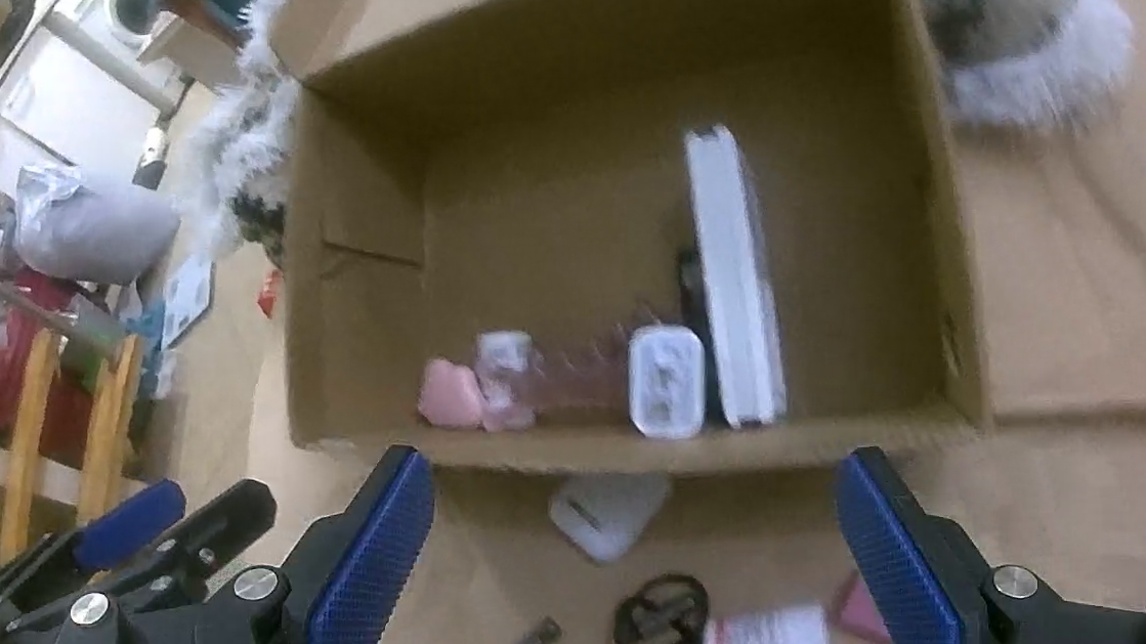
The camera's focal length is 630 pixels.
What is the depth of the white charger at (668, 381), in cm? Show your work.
Real size ≈ 3.0 cm
Edges: (628, 381), (706, 381)
Size in the image = 706 − 628 = 78 px
Depth = focal length × real size / size in the image = 630 × 3.0 / 78 = 24.2 cm
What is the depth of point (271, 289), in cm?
105.5
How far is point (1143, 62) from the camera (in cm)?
25.0
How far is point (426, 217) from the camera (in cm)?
36.1
